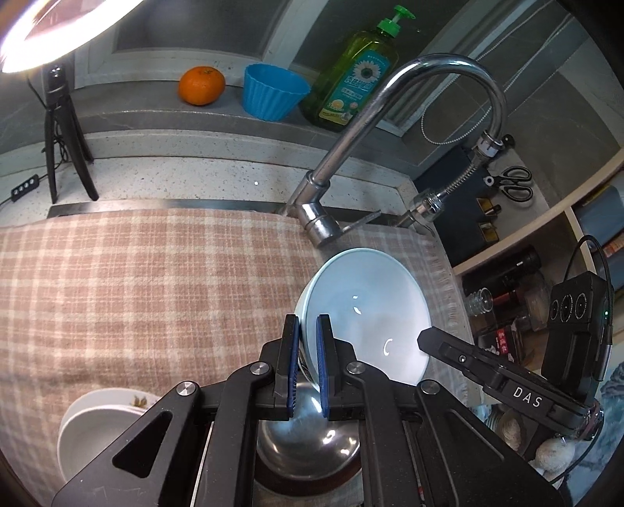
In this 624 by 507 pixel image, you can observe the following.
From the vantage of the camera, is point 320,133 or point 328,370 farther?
point 320,133

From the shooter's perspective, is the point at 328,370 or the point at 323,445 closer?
the point at 328,370

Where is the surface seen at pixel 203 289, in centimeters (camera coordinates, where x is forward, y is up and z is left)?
(24.5, -3.3, 11.5)

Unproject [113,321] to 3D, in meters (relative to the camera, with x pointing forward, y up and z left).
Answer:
(0.181, -0.065, 0.201)

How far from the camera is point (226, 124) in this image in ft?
1.070

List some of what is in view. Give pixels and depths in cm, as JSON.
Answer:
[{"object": "steel bowl", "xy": [308, 437], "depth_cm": 18.0}, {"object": "blue cup", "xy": [273, 92], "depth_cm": 28.2}, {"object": "soap bottle", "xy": [351, 74], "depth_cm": 29.6}, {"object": "chrome faucet", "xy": [355, 135], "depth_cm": 22.7}, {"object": "checked cloth", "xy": [156, 280], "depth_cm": 22.2}, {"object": "pale blue bowl", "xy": [366, 312], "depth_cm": 17.3}]

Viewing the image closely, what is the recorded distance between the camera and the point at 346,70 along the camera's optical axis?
0.961ft

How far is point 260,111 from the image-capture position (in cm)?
32.1

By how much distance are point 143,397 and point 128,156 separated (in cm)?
36.2

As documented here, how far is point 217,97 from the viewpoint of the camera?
0.294 metres

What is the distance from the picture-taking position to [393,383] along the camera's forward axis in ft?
0.239

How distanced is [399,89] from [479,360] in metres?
0.234

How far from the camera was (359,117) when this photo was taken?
0.691 ft

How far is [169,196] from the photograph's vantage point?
0.997 ft

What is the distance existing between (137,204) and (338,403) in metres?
0.346

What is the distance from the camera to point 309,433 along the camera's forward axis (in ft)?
0.594

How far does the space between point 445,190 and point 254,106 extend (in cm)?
32.5

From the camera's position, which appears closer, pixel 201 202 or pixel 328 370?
pixel 328 370
